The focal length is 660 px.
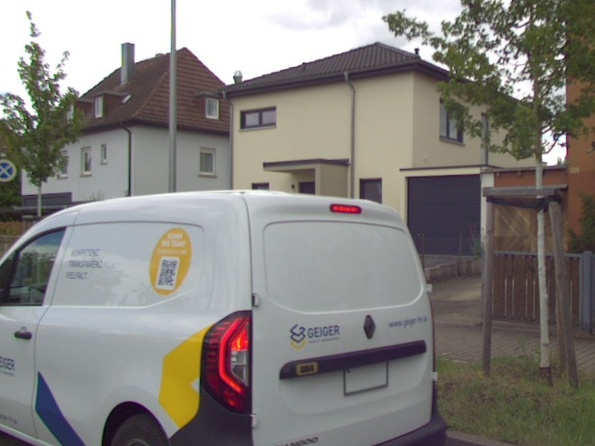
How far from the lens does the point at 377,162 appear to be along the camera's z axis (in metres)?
22.1

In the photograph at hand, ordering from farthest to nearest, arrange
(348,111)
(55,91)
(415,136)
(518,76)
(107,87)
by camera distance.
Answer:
(107,87)
(348,111)
(415,136)
(55,91)
(518,76)

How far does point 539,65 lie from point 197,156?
97.4 ft

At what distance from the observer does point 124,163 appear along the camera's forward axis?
32669 millimetres

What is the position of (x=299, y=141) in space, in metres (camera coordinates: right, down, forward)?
(0.12, -2.92, 24.35)

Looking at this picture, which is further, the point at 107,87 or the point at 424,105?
the point at 107,87

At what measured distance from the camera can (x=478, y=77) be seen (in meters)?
5.50

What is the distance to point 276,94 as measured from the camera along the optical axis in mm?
25106

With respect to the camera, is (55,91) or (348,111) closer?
(55,91)

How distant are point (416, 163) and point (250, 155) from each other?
24.2ft

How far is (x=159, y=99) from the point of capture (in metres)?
34.0

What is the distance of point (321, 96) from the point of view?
23687mm

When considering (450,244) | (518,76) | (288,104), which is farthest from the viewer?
(288,104)

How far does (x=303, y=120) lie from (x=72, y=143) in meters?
11.6

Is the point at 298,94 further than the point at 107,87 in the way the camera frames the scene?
No

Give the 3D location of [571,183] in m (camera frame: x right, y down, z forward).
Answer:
(7.02, -0.99, 16.23)

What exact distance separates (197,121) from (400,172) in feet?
53.2

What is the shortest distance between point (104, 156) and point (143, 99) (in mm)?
3452

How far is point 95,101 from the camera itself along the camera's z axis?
36.3 meters

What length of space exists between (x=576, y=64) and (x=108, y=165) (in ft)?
101

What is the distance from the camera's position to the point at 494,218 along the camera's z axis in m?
18.1

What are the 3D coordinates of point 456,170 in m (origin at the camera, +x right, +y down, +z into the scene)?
(4.77, -1.53, 19.27)

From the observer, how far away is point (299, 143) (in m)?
24.4
